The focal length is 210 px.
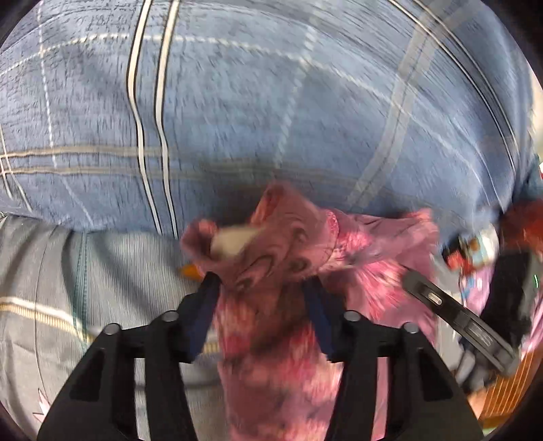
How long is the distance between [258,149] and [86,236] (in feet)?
0.63

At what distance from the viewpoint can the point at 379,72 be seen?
94mm

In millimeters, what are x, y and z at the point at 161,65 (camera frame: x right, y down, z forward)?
(-57, -88, 81)

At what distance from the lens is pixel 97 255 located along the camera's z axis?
0.507ft

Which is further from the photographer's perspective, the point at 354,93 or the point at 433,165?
the point at 433,165

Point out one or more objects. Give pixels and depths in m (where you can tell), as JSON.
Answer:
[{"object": "puffy blue plaid quilt", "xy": [271, 101], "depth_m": 0.111}, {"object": "small pink patterned garment", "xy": [379, 237]}, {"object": "grey striped sheet", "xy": [101, 265], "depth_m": 0.152}]

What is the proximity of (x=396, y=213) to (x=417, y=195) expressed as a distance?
0.04 meters

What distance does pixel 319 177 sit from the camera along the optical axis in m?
0.16

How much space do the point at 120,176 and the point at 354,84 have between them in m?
0.18

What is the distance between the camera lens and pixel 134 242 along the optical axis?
175 millimetres

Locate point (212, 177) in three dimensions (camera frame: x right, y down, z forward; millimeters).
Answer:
(-37, -34, 147)

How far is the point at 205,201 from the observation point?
6.44 inches

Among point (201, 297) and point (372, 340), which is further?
point (201, 297)

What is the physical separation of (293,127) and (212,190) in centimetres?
7.5

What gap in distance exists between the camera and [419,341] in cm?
5.5

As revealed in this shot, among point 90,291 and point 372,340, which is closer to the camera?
point 372,340

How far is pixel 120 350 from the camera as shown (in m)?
0.06

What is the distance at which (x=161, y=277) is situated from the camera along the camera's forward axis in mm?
169
